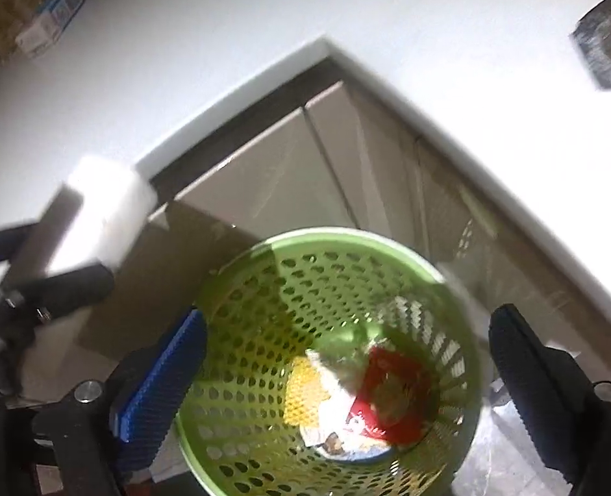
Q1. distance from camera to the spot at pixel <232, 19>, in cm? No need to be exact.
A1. 27 centimeters, roughly.

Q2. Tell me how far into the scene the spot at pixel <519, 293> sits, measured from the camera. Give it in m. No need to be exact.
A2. Maybe 0.24 meters.

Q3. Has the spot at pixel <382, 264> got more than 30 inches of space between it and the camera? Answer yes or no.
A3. No.

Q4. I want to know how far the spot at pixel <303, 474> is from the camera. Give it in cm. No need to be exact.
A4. About 40 centimeters from the camera.

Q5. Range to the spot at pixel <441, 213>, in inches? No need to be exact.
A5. 11 inches.

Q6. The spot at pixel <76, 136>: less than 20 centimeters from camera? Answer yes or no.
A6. No.

